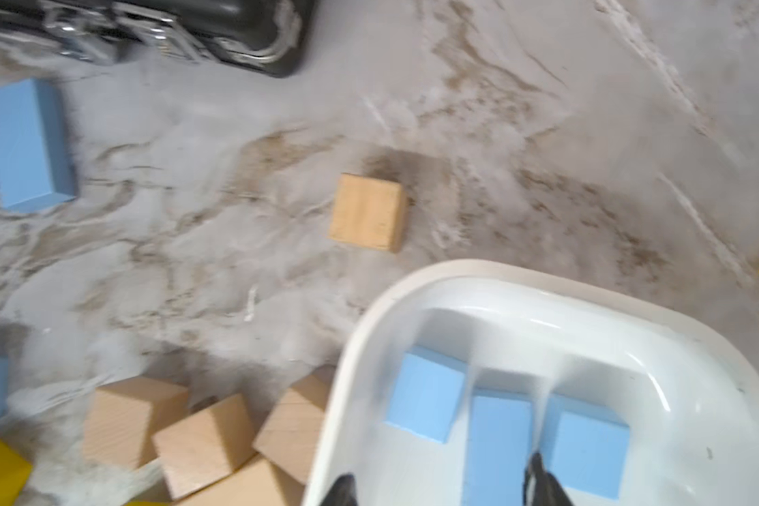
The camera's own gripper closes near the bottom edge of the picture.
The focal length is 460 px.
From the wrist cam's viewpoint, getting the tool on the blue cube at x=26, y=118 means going up.
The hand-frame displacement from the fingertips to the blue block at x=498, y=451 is 22 mm to the right, 84 mm down and 82 mm forward.
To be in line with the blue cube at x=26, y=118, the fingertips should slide 222 mm to the left.
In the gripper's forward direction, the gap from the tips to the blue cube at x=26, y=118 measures 175 mm.
